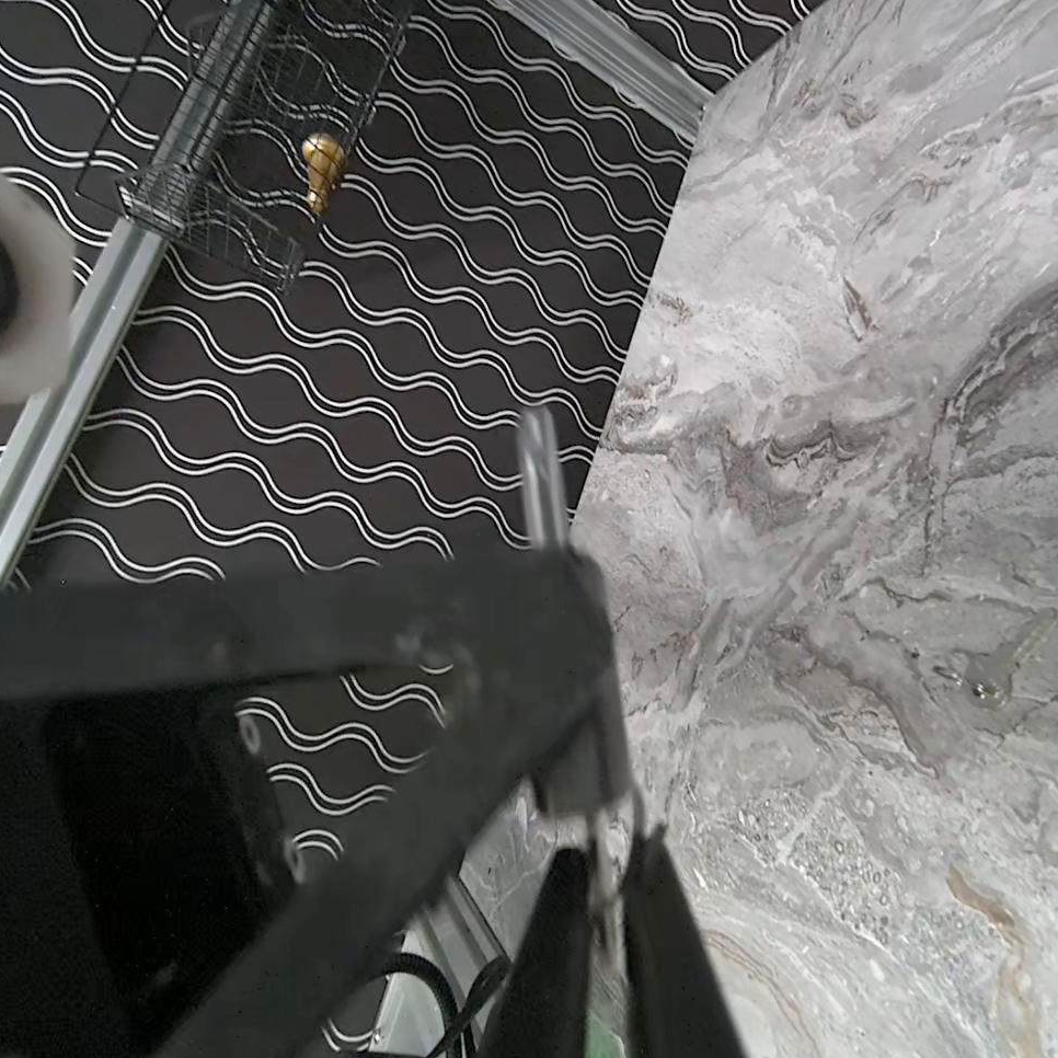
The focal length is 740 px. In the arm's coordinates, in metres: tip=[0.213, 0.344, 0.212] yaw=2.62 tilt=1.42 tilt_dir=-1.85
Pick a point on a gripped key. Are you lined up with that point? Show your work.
Gripped key: pixel (591, 803)
Where the gripper would land if lowered vertically: (601, 884)
Error right in the picture ≈ 0.016 m
Error up in the picture ≈ 0.001 m
Picture right, in the arm's axes = (cos(yaw), sin(yaw)) = (cos(2.62), sin(2.62)) = (-0.867, 0.498)
Picture up, in the arm's axes = (-sin(yaw), cos(yaw)) = (-0.498, -0.867)
Move = error right × picture right + error up × picture up = 0.016 × (-0.867, 0.498) + 0.001 × (-0.498, -0.867) = (-0.014, 0.007) m
Goal = tip + move = (0.213, 0.344) + (-0.014, 0.007) = (0.199, 0.351) m
Distance to move = √((-0.014)² + 0.007²) = 0.016 m
Lined up (within 0.02 m)? 0.016 < 0.02, so yes
